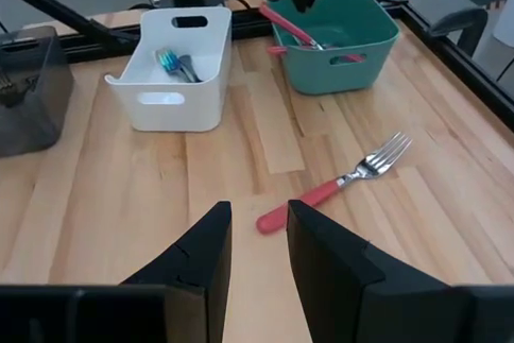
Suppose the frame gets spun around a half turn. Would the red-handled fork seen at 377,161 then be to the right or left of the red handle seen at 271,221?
left
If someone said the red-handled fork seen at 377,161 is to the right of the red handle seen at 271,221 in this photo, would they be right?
yes
